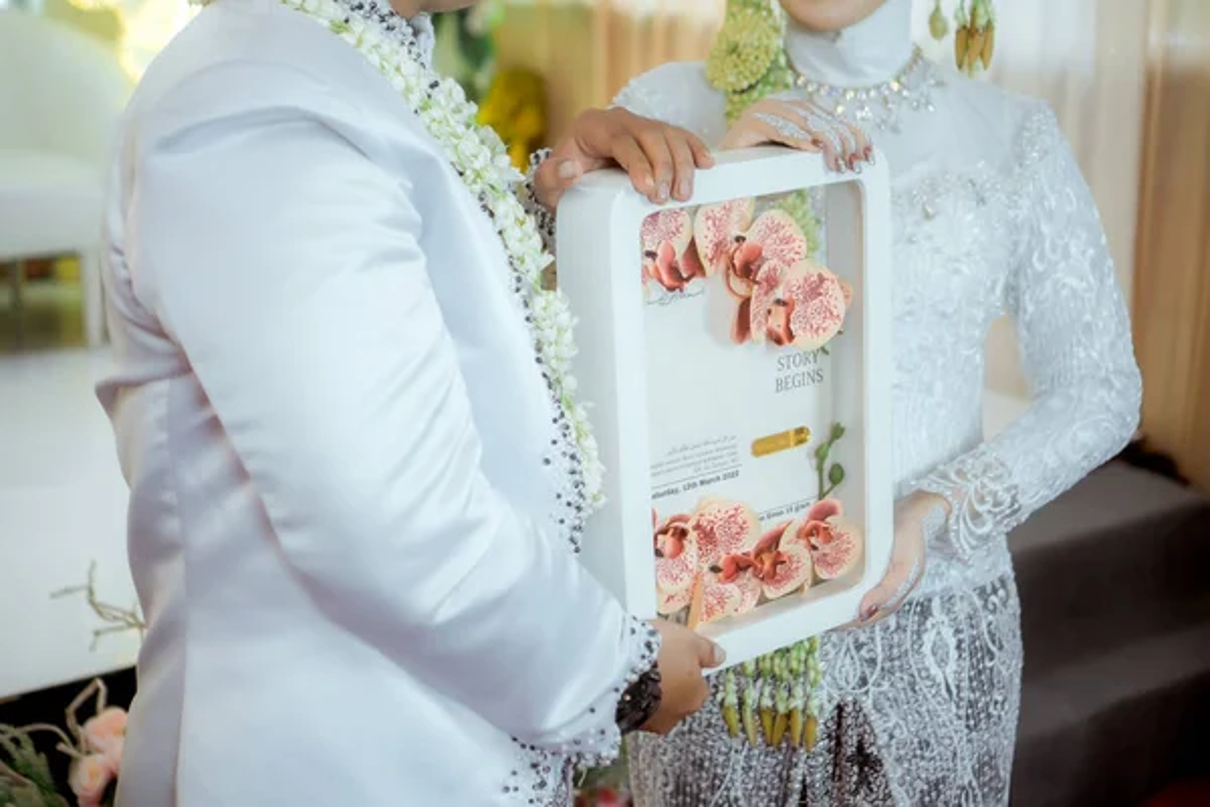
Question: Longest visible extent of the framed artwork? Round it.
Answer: approximately 0.4 metres

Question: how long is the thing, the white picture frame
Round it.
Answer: approximately 0.4 metres

